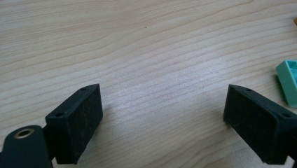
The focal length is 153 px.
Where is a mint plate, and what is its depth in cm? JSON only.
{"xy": [288, 82], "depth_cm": 10.0}
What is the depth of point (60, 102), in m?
0.104
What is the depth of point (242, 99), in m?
0.074
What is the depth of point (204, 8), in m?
0.154
